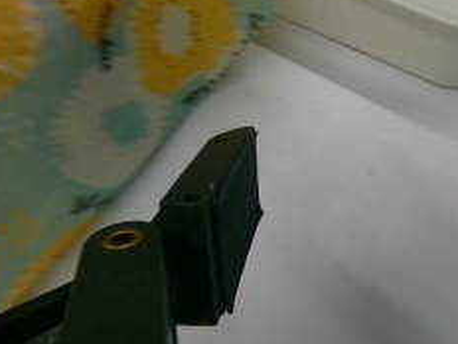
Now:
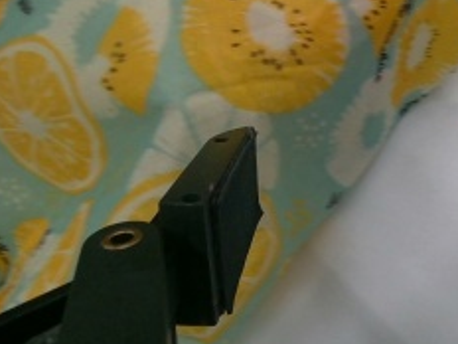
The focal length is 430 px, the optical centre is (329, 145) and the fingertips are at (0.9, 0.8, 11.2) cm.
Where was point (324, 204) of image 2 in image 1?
[68, 210]
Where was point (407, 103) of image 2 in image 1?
[193, 91]
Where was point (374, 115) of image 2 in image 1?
[119, 108]
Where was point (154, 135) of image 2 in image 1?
out of view
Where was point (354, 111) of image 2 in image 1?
[79, 106]
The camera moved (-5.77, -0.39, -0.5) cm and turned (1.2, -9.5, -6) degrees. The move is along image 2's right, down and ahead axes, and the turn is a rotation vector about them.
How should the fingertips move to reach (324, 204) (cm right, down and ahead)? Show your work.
In image 1: (68, 210)
Lens distortion: small
With the camera's turn undone = (68, 210) rotated by (-1.2, 9.5, 6) degrees = (152, 192)
Parallax in x = 152 - 324 = -172 px
Pixels from centre = 152 - 329 = -177 px
Depth = (focal length * move right - pixels from centre * move ahead) / parallax = (430 * (-5.77) - (-177) * (-0.5)) / (-172) = (-2481.1 - 88.5) / (-172) = -2569.6 / (-172) = 14.9 cm
Right of the camera = (x - centre x) * depth / focal length = (324 - 329) * 14.9 / 430 = -0.2 cm
Down from the camera = (y - centre y) * depth / focal length = (204 - 145) * 14.9 / 430 = 2.0 cm
From the fingertips = (right, down, depth) - fingertips = (-0.2, 2.0, 14.9) - (0.9, 0.8, 11.2) = (-1.1, 1.2, 3.7) cm
Between the fingers? no
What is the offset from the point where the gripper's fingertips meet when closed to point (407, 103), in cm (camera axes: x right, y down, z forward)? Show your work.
In image 1: (193, 91)
Lens distortion: small
With the camera's turn undone = (193, 91) rotated by (-1.2, 9.5, 6) degrees = (274, 92)
Parallax in x = 274 - 407 = -133 px
Pixels from centre = 274 - 329 = -55 px
Depth = (focal length * move right - pixels from centre * move ahead) / parallax = (430 * (-5.77) - (-55) * (-0.5)) / (-133) = (-2481.1 - 27.5) / (-133) = -2508.6 / (-133) = 18.9 cm
Right of the camera = (x - centre x) * depth / focal length = (407 - 329) * 18.9 / 430 = 3.4 cm
Down from the camera = (y - centre y) * depth / focal length = (103 - 145) * 18.9 / 430 = -1.8 cm
From the fingertips = (right, down, depth) - fingertips = (3.4, -1.8, 18.9) - (0.9, 0.8, 11.2) = (2.5, -2.6, 7.7) cm
Between the fingers? no
